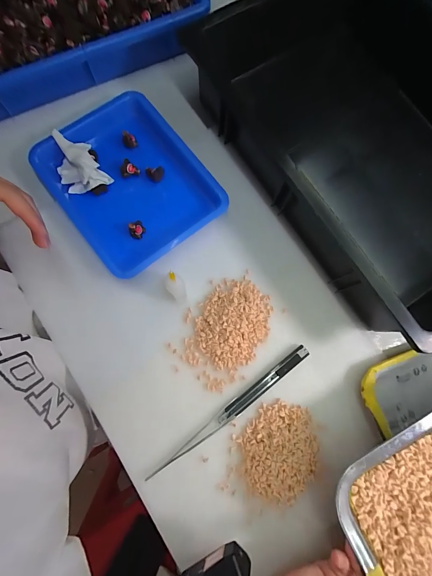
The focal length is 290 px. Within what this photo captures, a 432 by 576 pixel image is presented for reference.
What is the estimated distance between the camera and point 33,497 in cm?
24.4

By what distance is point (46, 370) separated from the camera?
308mm

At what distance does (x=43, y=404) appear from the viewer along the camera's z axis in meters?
0.275

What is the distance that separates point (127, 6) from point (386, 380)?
0.566m

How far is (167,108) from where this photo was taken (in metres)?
0.414

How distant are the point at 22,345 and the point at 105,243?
0.149 m

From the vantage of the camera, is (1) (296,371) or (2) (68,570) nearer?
(2) (68,570)

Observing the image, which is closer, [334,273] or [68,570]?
[68,570]

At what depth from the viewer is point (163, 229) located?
1.231ft

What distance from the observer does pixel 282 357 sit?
0.359 m

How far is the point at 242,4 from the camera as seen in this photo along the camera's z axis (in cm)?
34.3

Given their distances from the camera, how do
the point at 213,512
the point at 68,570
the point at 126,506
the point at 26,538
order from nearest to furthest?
the point at 26,538
the point at 68,570
the point at 213,512
the point at 126,506

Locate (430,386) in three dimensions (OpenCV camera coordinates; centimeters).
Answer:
(26.6, 12.2, 35.7)

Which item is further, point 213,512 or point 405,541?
point 213,512

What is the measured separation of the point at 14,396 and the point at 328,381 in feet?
1.084

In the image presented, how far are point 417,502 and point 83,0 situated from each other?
659mm

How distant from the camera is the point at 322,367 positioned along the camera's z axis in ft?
1.178

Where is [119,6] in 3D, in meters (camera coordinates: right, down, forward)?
(-0.119, -0.348, 0.356)

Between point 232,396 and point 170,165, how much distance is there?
0.300 metres

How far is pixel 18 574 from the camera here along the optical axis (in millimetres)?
212

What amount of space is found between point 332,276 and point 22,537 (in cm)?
39.6

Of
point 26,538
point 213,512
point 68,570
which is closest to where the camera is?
point 26,538

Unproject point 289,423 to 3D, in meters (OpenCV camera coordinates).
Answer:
(0.085, 0.158, 0.336)
